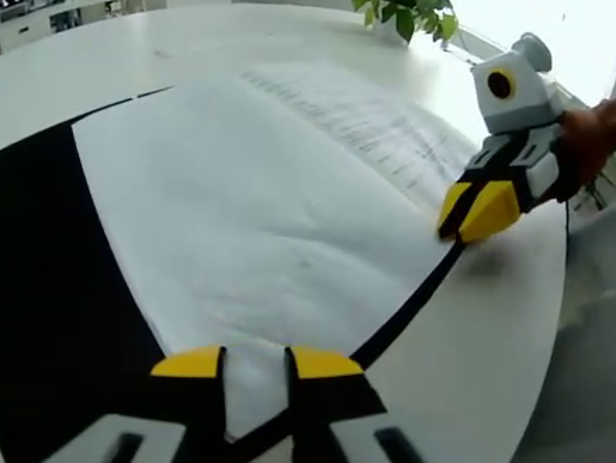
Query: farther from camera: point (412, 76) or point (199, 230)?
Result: point (412, 76)
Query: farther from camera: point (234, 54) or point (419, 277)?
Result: point (234, 54)
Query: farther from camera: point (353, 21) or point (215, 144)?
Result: point (353, 21)
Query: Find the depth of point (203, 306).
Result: about 13.2 cm
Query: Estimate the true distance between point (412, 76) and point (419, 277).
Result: about 48.0 cm
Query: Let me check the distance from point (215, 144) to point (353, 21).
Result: about 107.4 cm
